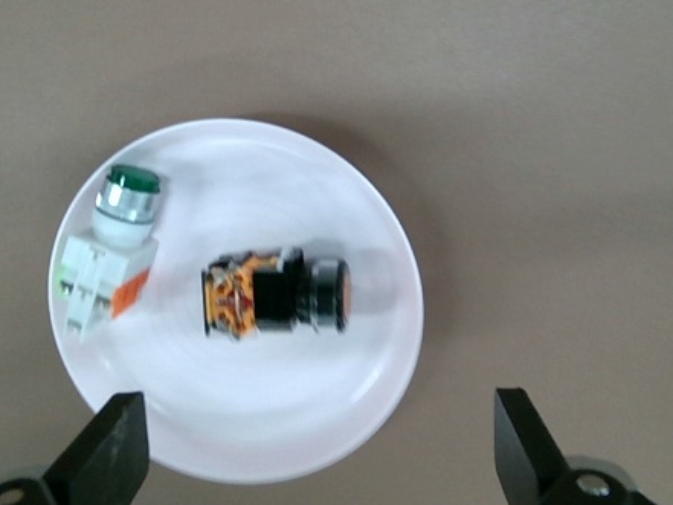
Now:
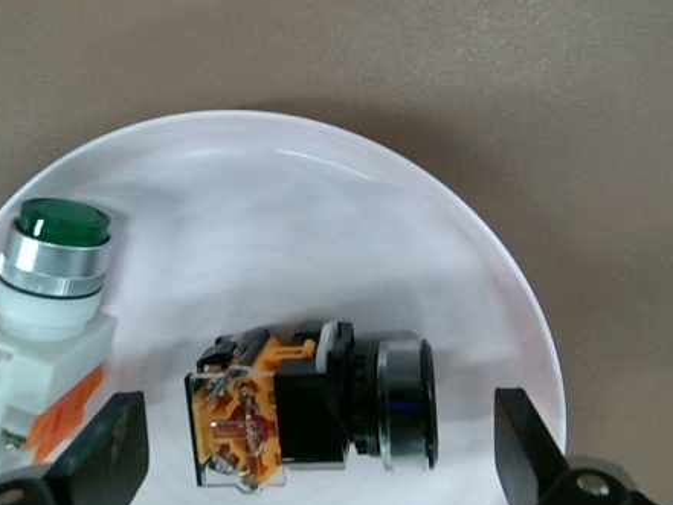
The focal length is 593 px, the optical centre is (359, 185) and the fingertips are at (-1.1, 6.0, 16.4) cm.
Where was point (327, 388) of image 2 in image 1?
[282, 281]
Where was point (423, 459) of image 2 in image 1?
[334, 328]
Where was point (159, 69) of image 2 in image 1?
[192, 91]
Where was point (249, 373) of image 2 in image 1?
[239, 270]
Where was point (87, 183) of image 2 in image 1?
[148, 157]
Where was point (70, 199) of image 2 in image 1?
[138, 166]
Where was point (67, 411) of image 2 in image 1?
[130, 291]
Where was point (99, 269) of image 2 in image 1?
[153, 208]
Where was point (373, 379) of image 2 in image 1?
[309, 280]
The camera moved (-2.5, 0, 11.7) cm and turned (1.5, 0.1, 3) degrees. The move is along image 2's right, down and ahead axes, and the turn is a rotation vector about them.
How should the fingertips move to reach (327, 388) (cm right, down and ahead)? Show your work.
Same point in image 1: (282, 281)
Lens distortion: small
Without the rotation = (282, 281) rotated by (-1.5, -0.1, -3) degrees = (286, 301)
Parallax in y = 301 - 388 = -87 px
Pixels from centre = 301 - 185 = 116 px
Depth = (focal length * move down - pixels from centre * move ahead) / parallax = (593 * 0 - 116 * 11.7) / (-87) = (0 - 1357.2) / (-87) = -1357.2 / (-87) = 15.6 cm
Right of the camera = (x - centre x) * depth / focal length = (327 - 359) * 15.6 / 593 = -0.8 cm
Down from the camera = (y - centre y) * depth / focal length = (388 - 185) * 15.6 / 593 = 5.3 cm
Offset = (right, down, depth) - fingertips = (-0.8, 5.3, 15.6) - (-1.1, 6.0, 16.4) = (0.3, -0.7, -0.8) cm
Between the fingers? yes
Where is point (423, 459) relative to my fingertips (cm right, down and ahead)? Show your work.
Same point in image 1: (334, 328)
Lens distortion: small
Without the rotation = (334, 328) rotated by (-1.5, -0.1, -3) degrees = (341, 346)
Parallax in y = 346 - 459 = -113 px
Pixels from centre = 346 - 185 = 161 px
Depth = (focal length * move down - pixels from centre * move ahead) / parallax = (593 * 0 - 161 * 11.7) / (-113) = (0 - 1883.7) / (-113) = -1883.7 / (-113) = 16.7 cm
Right of the camera = (x - centre x) * depth / focal length = (423 - 359) * 16.7 / 593 = 1.8 cm
Down from the camera = (y - centre y) * depth / focal length = (459 - 185) * 16.7 / 593 = 7.7 cm
Offset = (right, down, depth) - fingertips = (1.8, 7.7, 16.7) - (-1.1, 6.0, 16.4) = (2.9, 1.7, 0.3) cm
Between the fingers? no
